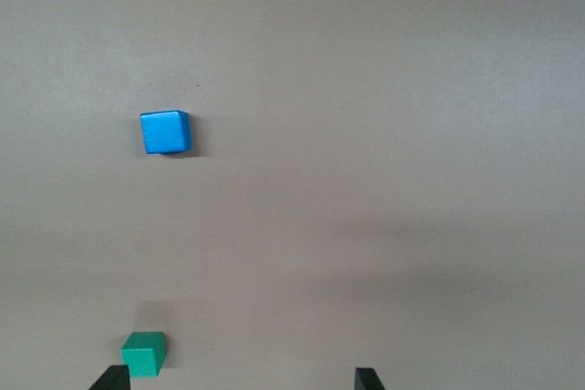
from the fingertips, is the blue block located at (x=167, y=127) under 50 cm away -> yep
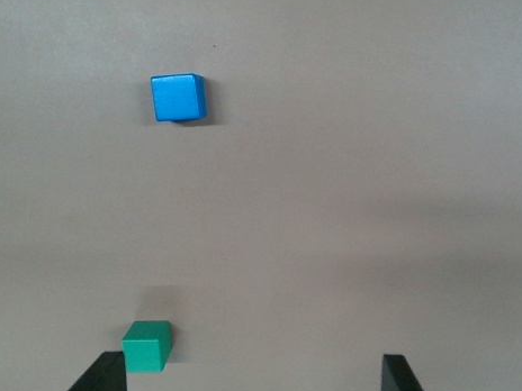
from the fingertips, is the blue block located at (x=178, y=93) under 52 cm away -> yep
